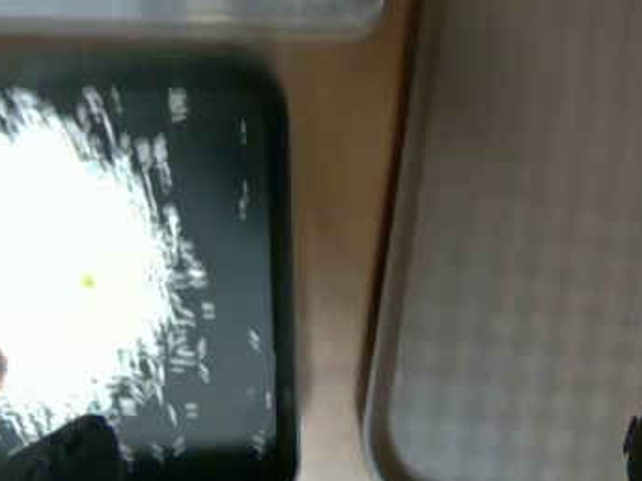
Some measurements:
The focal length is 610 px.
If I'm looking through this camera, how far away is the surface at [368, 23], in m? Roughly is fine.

Approximately 0.28 m

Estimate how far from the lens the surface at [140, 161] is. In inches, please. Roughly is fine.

Approximately 11 in

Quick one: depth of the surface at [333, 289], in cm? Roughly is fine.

Approximately 28 cm

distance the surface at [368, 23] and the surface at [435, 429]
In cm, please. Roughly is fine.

Approximately 19 cm

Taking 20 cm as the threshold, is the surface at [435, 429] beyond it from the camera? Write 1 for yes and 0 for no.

1

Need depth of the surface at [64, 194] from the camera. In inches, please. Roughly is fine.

Approximately 11 in

